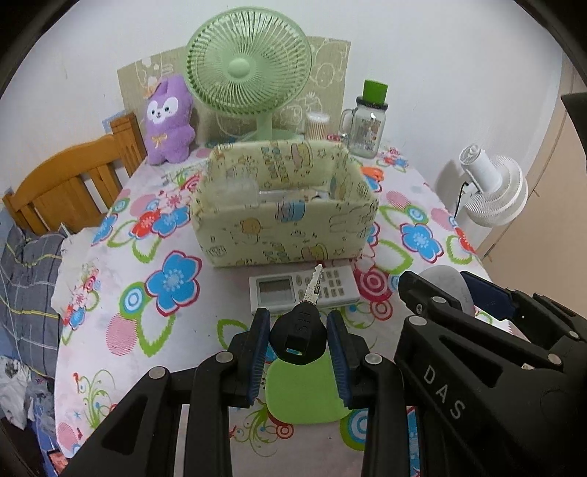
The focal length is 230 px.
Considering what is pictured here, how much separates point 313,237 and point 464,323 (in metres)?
0.193

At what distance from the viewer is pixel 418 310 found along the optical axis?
0.103 meters

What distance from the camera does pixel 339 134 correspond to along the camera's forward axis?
1.860 feet

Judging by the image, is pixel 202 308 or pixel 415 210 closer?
pixel 202 308

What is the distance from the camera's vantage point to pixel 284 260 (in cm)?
27.9

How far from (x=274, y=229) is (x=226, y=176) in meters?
0.166

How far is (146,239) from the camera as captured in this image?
0.308 metres

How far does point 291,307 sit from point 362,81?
58.7 centimetres

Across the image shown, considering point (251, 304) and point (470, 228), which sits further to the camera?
point (470, 228)

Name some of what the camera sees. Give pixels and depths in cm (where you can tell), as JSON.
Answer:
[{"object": "wooden chair", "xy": [70, 179]}, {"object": "remote", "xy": [303, 290]}, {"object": "key", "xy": [298, 336], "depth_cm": 10.8}, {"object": "patterned storage box", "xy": [284, 220], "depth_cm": 22.0}]

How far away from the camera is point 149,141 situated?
15.87 inches

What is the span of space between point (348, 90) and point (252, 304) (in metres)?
0.573

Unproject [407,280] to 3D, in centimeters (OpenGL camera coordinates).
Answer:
(6.8, -1.5, -12.7)

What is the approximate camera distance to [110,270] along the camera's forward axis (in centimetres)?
26.8

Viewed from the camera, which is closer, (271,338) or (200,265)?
(271,338)

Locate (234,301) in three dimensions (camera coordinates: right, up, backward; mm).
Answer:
(-73, -52, -256)

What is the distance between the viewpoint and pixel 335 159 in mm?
329

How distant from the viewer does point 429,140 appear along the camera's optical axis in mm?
592
